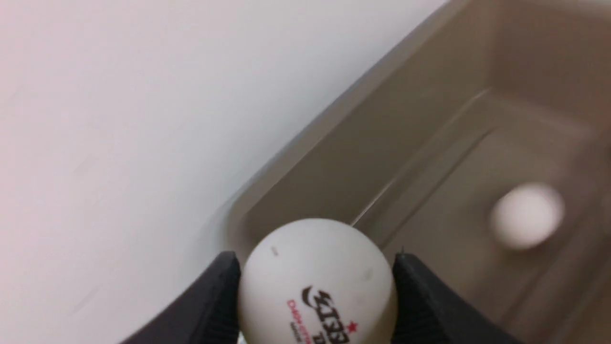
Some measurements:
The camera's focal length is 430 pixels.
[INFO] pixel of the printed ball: column 317, row 267
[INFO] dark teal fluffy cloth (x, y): not in frame
